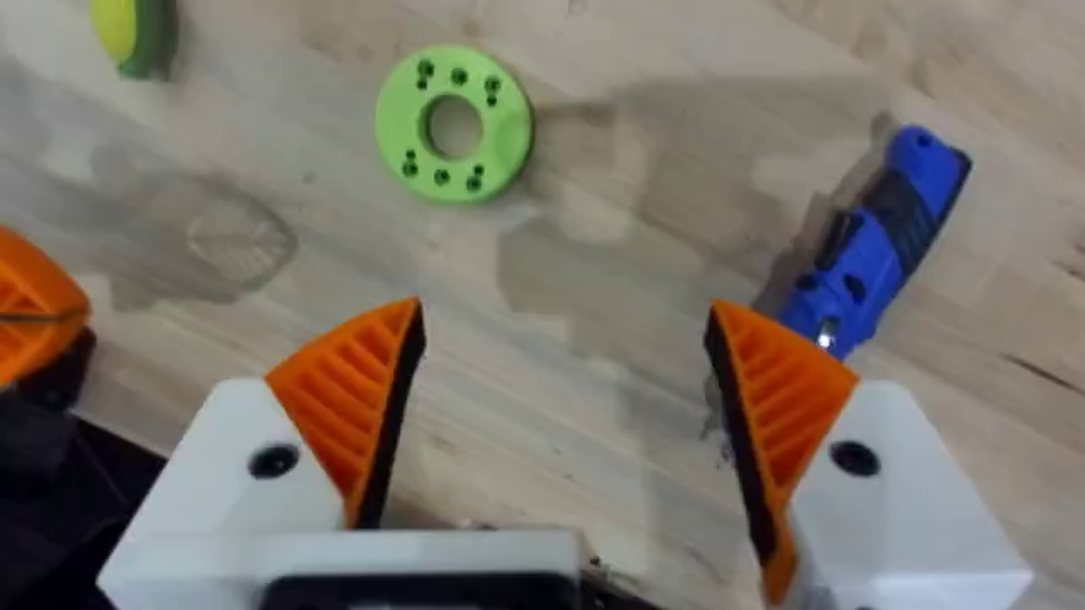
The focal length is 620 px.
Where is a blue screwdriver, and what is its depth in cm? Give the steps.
Pixel: (873, 255)
Edge pixels: (837, 216), (917, 266)
Size in pixels = √((917 - 837)² + (266 - 216)²) = 94 px
Actual size ≈ 5.0 cm
Distance from the camera = focal length · actual size / size in pixels = 620 · 5.0 / 94 = 33.0 cm
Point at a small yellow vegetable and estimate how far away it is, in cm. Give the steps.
Pixel: (134, 31)
Edge pixels: (99, 39), (175, 39)
Size in pixels = 175 - 99 = 76 px
Actual size ≈ 4.2 cm
Distance from the camera = focal length · actual size / size in pixels = 620 · 4.2 / 76 = 34.3 cm
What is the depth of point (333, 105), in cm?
37.0
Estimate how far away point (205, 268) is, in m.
0.405
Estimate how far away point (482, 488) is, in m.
0.435
